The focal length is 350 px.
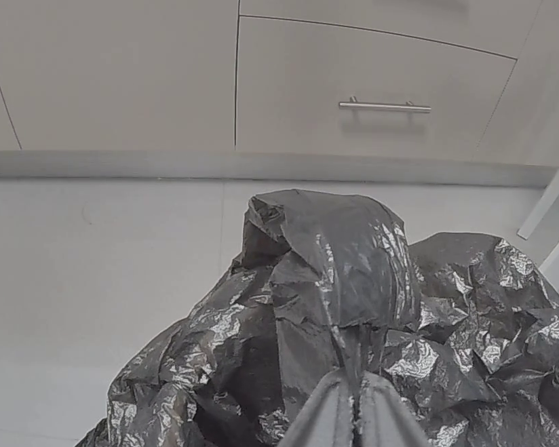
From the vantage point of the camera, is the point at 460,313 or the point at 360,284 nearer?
the point at 360,284

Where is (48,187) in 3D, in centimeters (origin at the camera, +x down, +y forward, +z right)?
(-6.3, 64.8, -46.0)

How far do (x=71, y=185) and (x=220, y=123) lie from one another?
0.349m

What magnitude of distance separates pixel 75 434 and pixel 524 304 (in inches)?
19.10

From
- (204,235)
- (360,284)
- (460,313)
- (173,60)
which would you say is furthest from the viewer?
(204,235)

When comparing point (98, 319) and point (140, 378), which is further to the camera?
point (98, 319)

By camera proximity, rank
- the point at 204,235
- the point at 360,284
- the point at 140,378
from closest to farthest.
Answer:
the point at 360,284 < the point at 140,378 < the point at 204,235

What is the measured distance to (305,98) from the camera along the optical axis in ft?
1.686

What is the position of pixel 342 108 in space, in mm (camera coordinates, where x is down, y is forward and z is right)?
(-181, 529, 97)

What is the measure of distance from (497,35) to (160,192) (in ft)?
2.125

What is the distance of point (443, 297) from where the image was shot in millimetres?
159

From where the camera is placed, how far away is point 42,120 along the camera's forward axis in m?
0.506

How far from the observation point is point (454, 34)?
17.17 inches

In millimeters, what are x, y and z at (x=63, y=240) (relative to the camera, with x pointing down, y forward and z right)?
(33, 569, -370)

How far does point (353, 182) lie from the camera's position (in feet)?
2.365

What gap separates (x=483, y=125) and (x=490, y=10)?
0.721ft

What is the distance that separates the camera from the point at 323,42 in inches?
17.68

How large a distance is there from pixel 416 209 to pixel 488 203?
7.74 inches

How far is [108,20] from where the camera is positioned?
40.8 centimetres

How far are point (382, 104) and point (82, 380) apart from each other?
574 millimetres

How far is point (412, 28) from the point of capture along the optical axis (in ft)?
1.415

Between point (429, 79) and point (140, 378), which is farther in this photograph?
point (429, 79)

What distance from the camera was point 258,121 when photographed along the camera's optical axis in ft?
1.774
